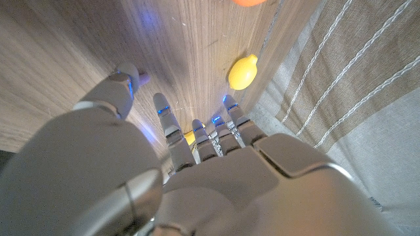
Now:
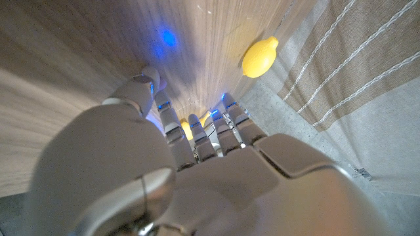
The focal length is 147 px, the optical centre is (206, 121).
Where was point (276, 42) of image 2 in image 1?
[255, 58]
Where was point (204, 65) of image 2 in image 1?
[188, 71]
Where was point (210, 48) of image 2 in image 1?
[191, 56]
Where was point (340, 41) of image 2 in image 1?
[325, 66]
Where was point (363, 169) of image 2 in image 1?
[372, 198]
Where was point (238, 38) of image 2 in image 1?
[218, 52]
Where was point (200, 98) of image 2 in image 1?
[190, 105]
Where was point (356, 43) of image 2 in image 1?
[339, 67]
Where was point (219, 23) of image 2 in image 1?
[195, 35]
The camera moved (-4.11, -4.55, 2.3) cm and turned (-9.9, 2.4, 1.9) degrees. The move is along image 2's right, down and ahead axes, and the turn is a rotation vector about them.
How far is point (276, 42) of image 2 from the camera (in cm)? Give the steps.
Same point in image 1: (255, 58)
Lens distortion: small, but non-square pixels can throw off triangulation
Depth by eye ≈ 27.0 cm
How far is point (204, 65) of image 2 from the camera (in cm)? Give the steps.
Same point in image 1: (188, 71)
Lens distortion: small, but non-square pixels can throw off triangulation
Depth by eye ≈ 20.4 cm
